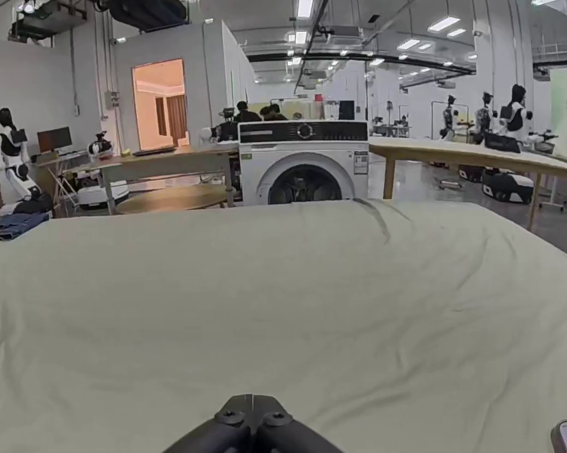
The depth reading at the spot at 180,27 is 529 centimetres.
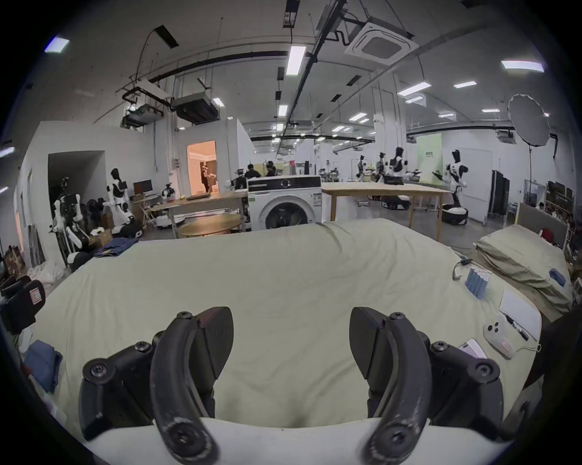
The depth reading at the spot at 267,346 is 28 centimetres.
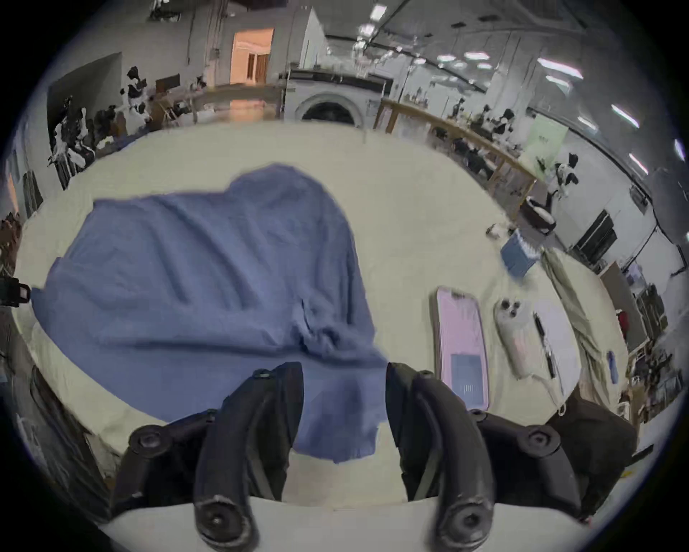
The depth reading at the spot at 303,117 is 103 centimetres.
